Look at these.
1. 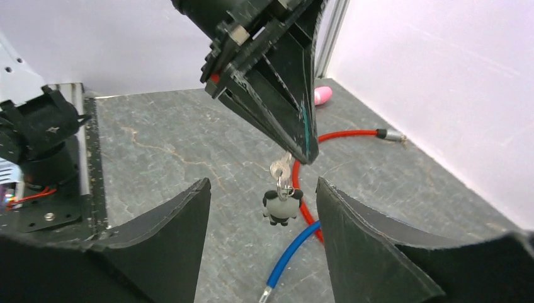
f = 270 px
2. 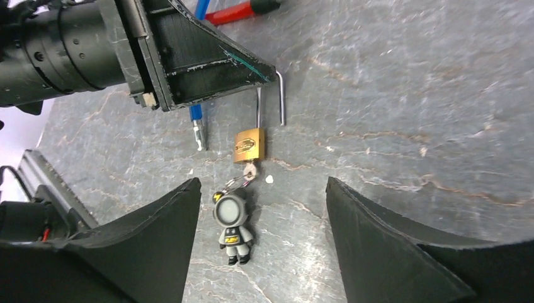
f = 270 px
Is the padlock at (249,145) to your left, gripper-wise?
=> Yes
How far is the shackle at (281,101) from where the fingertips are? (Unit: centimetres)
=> 10.2
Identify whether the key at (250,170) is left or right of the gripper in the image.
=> left
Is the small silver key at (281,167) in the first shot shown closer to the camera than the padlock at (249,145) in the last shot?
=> Yes
